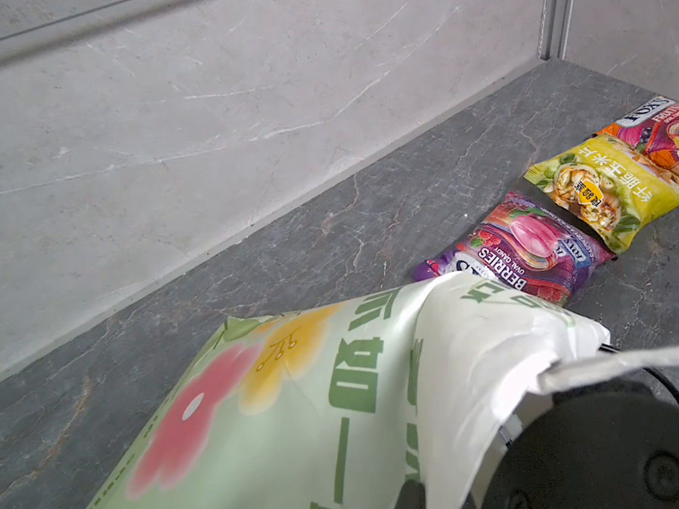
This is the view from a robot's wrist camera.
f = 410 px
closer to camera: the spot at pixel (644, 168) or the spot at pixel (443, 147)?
The spot at pixel (644, 168)
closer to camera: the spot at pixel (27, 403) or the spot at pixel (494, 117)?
The spot at pixel (27, 403)
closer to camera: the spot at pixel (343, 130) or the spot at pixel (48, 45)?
The spot at pixel (48, 45)
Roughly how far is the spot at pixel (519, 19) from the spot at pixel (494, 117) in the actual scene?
7.4 inches
